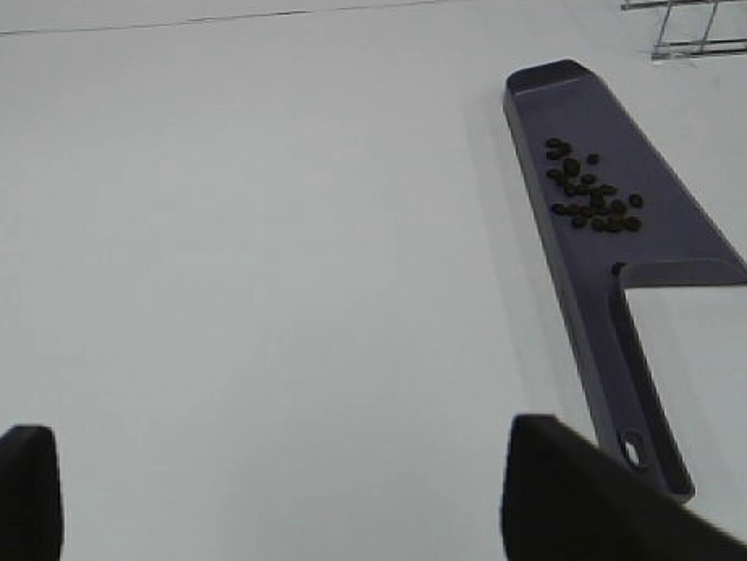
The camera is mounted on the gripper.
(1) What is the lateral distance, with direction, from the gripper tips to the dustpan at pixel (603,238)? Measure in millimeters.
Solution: Approximately 206mm to the right.
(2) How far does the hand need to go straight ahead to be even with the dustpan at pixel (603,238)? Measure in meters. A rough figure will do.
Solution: Something like 0.36m.
